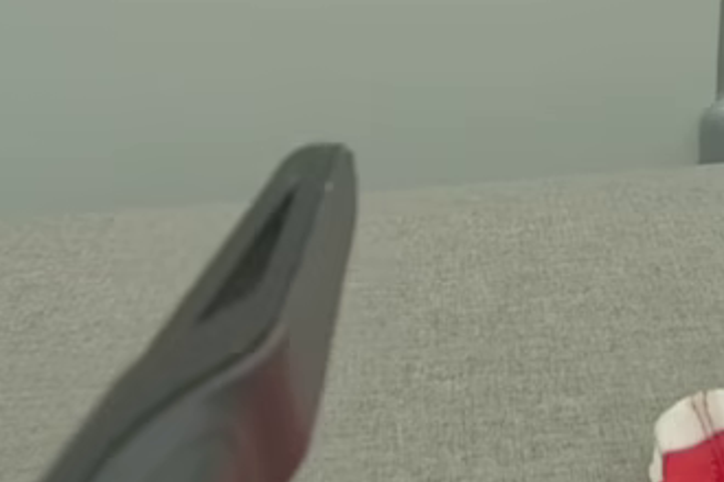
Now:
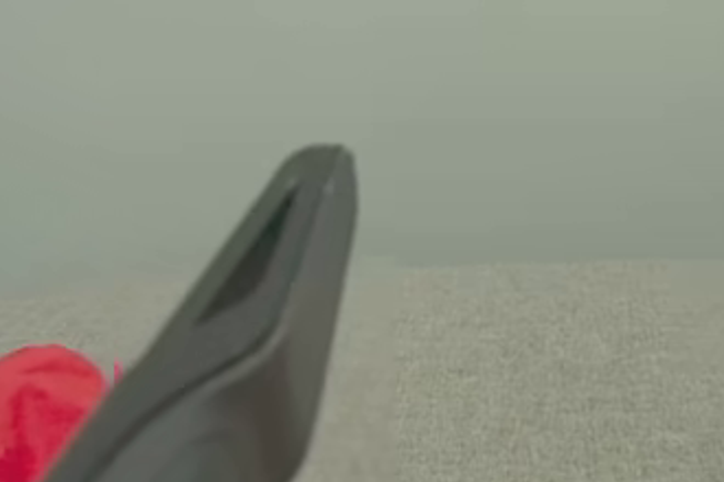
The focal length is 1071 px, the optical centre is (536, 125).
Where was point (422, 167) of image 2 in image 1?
[298, 79]
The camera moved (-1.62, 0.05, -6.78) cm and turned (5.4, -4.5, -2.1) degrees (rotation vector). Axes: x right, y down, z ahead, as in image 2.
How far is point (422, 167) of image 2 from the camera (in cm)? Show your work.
Match in image 1: (298, 79)
Lens distortion: small
Without the rotation = (298, 79) rotated by (-5.4, 4.5, 2.1) degrees = (385, 173)
Shift in x = 385 - 422 = -37 px
Pixels from centre = 385 - 536 = -151 px
Depth = (focal length × move right - pixels from centre × move ahead) / shift = (1071 × (-1.62) - (-151) × (-6.78)) / (-37) = (-1735.02 - 1023.78) / (-37) = -2758.8 / (-37) = 74.6 cm
